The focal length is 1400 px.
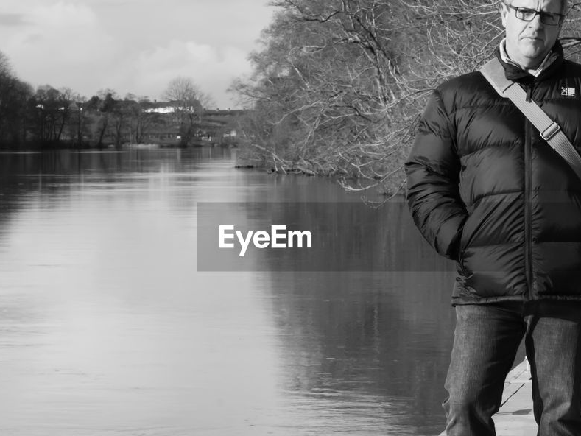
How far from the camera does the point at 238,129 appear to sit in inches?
2835

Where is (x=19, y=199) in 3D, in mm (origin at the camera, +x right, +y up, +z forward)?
(-8062, 557, 41965)

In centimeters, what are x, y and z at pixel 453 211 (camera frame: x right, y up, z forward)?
(49, 2, 422)

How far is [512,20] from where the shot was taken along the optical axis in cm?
424

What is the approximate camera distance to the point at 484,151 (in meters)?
4.19

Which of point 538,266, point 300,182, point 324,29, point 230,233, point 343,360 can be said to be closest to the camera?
point 538,266

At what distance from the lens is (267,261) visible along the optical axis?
75.8 feet

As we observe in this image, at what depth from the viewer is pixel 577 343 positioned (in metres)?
4.18

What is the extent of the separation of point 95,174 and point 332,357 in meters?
55.5

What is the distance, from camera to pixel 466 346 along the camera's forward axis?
4.22 metres

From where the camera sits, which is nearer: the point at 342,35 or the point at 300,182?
the point at 342,35

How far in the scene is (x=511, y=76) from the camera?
13.8ft

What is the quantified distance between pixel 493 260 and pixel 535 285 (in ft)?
0.48

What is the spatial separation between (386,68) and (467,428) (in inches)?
1301

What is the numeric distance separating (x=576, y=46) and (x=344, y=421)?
646 cm

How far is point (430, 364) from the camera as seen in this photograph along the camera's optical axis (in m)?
12.6

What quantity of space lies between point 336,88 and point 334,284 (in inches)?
685

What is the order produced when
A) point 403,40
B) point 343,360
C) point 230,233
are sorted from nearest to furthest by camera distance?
point 343,360
point 230,233
point 403,40

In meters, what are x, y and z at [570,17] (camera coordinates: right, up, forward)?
(3.04, 2.18, 15.15)

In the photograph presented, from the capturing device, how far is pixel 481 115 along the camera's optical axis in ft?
13.8

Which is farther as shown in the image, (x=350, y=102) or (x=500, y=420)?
(x=350, y=102)

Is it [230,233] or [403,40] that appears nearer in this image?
[230,233]

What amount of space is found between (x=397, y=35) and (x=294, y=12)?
6294 mm
